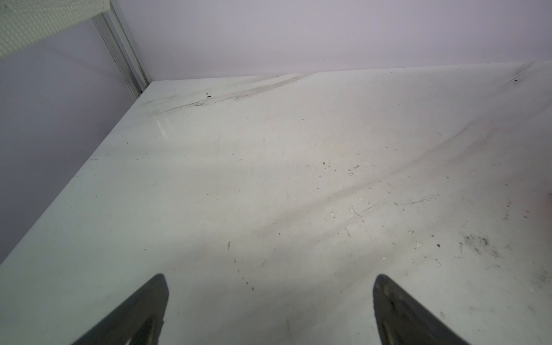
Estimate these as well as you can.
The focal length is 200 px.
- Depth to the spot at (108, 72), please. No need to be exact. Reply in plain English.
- I'd say 0.35 m.
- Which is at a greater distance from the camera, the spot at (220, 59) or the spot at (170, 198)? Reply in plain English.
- The spot at (220, 59) is the more distant one.
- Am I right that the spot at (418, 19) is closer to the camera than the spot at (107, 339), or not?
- nope
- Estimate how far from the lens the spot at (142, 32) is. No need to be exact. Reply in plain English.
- 0.37 m, roughly.
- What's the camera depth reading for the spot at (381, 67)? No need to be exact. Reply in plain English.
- The spot at (381, 67) sits about 0.40 m away.
